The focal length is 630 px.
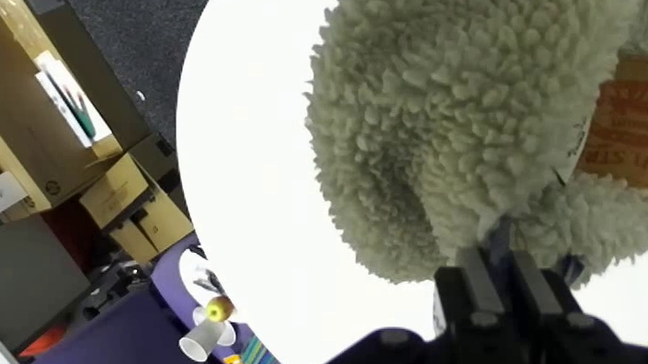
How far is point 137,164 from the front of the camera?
222.4cm

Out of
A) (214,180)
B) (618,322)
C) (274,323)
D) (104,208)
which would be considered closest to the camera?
(618,322)

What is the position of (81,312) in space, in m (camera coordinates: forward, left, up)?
(2.671, 1.001, -0.543)

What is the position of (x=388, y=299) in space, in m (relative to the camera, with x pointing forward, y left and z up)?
(1.109, -0.116, -0.210)

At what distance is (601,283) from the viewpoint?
2.927ft

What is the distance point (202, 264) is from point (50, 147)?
34.61 inches

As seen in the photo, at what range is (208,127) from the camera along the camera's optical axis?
3.617ft

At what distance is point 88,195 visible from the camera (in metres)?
2.431

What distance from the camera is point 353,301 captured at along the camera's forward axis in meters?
1.158

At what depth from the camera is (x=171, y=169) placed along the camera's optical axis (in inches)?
90.69

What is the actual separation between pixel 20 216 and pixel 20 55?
535mm

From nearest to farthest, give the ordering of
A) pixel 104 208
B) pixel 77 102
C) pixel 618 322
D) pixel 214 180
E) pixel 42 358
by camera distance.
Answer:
pixel 618 322, pixel 214 180, pixel 42 358, pixel 77 102, pixel 104 208

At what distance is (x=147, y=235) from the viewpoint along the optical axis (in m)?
2.427

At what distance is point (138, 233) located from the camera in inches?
96.55

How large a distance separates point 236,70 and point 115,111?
4.413 feet

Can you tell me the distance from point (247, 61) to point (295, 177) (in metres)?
0.206

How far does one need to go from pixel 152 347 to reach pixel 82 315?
1.072 metres

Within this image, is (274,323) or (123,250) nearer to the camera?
(274,323)

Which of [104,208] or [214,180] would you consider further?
[104,208]

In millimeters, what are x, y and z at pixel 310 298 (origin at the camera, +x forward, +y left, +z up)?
(1212, 25, -226)

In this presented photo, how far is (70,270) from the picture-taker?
2614mm

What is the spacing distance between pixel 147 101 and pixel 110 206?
43.7cm

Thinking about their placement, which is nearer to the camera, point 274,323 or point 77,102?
point 274,323
